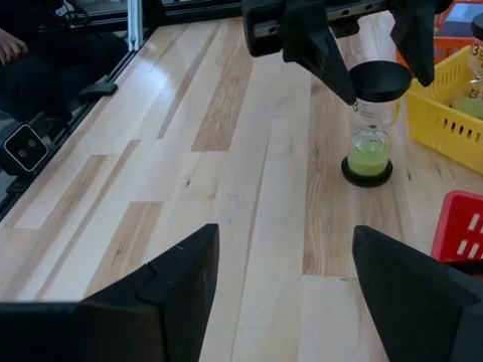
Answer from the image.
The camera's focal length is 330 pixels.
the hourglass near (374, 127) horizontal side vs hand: Right.
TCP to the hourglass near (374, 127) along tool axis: 16.3 centimeters.
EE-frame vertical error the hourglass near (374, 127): 0.7 centimeters up.
